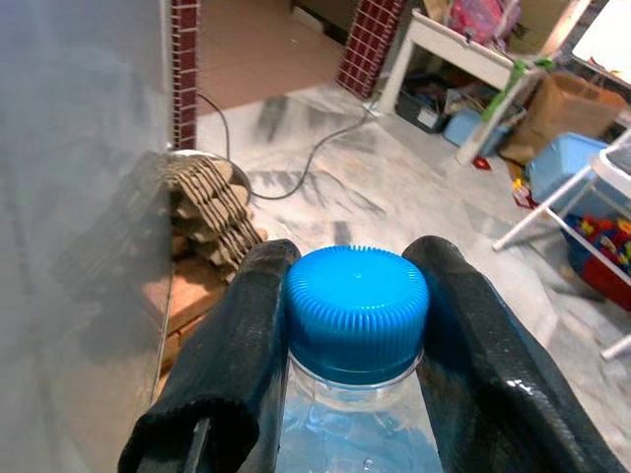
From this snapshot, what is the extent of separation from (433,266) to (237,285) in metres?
0.039

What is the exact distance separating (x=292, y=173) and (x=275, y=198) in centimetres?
13.3

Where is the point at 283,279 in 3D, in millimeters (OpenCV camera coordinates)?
(-6, 9, 78)

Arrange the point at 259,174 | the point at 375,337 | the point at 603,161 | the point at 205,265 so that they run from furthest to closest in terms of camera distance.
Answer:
the point at 259,174
the point at 603,161
the point at 205,265
the point at 375,337

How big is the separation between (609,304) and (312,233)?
0.944m

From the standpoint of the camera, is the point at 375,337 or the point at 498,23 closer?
the point at 375,337

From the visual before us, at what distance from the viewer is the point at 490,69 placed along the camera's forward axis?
134.2cm

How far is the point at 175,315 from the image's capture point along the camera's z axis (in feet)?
2.181

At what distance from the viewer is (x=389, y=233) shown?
3.876ft

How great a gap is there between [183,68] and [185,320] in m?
0.588

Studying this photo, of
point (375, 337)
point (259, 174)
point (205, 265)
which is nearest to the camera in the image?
point (375, 337)

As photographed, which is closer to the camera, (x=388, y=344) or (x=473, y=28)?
(x=388, y=344)

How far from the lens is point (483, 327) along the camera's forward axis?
62 mm

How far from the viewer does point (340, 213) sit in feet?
3.879

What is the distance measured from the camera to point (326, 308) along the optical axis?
0.229 ft

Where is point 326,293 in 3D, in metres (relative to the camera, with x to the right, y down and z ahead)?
(0.002, 0.011, 0.073)

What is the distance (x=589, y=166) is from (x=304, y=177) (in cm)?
78.4

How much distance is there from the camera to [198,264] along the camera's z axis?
2.353 feet

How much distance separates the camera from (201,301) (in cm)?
69.8

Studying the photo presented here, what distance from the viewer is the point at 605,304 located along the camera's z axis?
48.02 inches

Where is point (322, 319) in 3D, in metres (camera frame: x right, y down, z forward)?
(0.001, 0.015, 0.069)

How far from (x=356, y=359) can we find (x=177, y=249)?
26.02 inches
